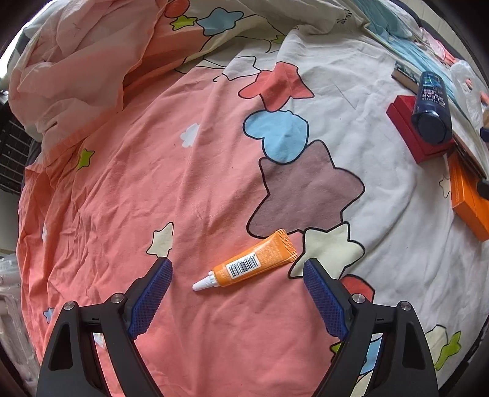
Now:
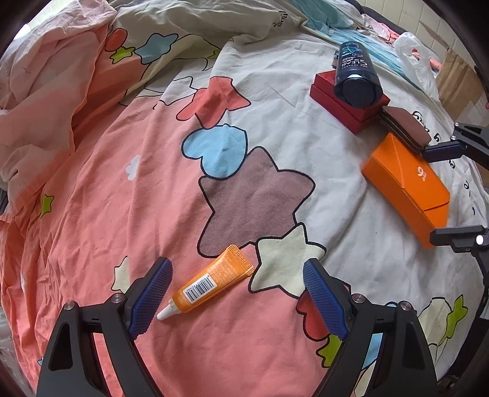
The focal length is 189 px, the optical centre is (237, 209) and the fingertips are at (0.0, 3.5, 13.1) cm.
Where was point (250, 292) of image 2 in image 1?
[288, 277]
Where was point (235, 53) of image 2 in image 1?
[300, 42]
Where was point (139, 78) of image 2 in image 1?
[199, 49]
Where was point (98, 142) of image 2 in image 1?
[151, 104]
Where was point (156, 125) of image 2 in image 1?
[217, 97]
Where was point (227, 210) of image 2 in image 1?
[281, 195]
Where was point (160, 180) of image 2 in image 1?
[218, 153]
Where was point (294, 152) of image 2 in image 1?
[350, 153]
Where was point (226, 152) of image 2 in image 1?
[288, 139]
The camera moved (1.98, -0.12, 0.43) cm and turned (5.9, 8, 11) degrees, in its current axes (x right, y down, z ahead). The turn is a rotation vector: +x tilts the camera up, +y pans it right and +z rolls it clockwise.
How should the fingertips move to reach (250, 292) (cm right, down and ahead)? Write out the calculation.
Same point in image 1: (288, 277)
Lens distortion: too large to triangulate
Depth by eye ≈ 11.5 cm
Right of the camera ≈ 0.9 cm
Down from the camera ≈ 5.4 cm
Offset = (right, down, depth) − fingertips = (0.9, 5.4, 11.5) − (0.0, 3.5, 13.1) = (0.9, 1.9, -1.6) cm
Would the fingertips close on that exact spot? maybe
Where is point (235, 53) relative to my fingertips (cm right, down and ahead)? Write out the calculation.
Same point in image 1: (300, 42)
Lens distortion: too large to triangulate
Depth by eye ≈ 20.4 cm
Right of the camera ≈ -0.3 cm
Down from the camera ≈ -22.4 cm
Offset = (right, down, depth) − fingertips = (-0.3, -22.4, 20.4) − (0.0, 3.5, 13.1) = (-0.3, -25.9, 7.3) cm
Would the fingertips close on that exact spot? no
